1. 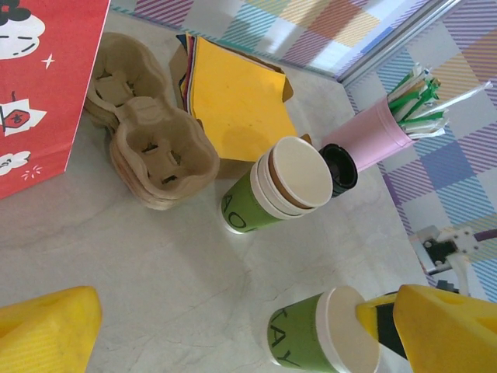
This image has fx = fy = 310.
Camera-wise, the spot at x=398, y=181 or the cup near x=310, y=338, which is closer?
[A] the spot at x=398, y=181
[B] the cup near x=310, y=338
[B]
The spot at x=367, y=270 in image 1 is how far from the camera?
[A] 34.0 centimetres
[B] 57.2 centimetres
[B]
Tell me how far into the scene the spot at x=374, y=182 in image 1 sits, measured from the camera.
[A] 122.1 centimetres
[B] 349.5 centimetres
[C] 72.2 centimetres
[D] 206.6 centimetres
[C]
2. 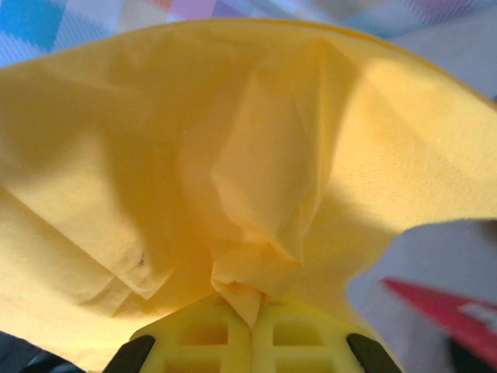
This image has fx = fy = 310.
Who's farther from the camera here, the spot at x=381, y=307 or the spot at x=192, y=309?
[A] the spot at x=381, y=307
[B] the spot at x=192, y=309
[A]
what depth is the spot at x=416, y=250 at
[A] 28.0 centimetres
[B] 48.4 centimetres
[B]
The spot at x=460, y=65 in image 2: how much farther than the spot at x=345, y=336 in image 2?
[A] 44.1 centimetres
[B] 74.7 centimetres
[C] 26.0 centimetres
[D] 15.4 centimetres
[A]
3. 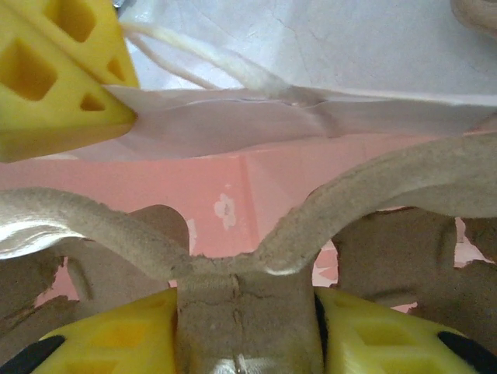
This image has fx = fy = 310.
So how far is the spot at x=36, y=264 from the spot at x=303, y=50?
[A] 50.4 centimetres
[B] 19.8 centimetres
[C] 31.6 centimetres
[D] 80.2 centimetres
[C]
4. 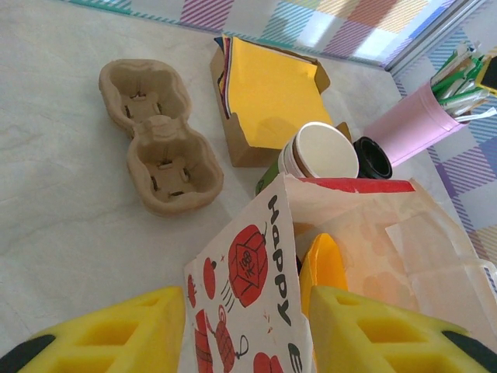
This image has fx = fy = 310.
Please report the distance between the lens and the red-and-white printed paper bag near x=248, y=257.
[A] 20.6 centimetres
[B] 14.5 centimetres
[A]
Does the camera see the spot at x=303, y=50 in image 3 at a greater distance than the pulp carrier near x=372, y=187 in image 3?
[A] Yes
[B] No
[A]
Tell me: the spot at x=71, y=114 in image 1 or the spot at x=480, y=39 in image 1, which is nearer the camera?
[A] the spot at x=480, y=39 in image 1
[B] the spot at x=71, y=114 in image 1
[B]
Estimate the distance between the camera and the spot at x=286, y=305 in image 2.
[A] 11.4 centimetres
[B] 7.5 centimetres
[B]
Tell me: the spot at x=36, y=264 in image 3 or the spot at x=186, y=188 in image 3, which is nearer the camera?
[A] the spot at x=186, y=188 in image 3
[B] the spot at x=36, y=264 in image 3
[B]
